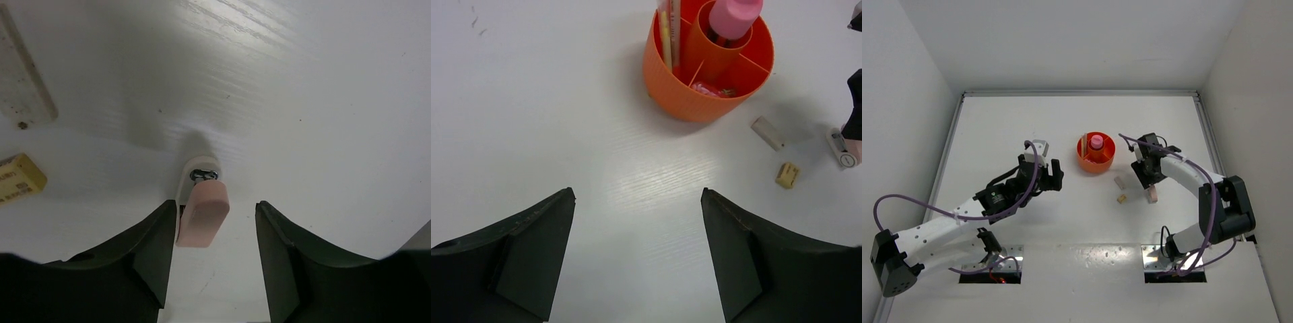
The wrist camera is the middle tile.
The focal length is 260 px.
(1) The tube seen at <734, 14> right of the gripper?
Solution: Yes.
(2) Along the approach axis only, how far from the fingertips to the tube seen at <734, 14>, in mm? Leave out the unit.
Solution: 177
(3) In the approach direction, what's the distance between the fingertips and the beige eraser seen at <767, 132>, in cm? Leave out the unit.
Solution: 19.6
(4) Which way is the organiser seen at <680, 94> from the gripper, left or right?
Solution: right
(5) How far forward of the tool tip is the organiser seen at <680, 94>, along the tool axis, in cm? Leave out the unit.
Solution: 16.4
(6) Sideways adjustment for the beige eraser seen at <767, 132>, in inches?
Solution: right by 7.1
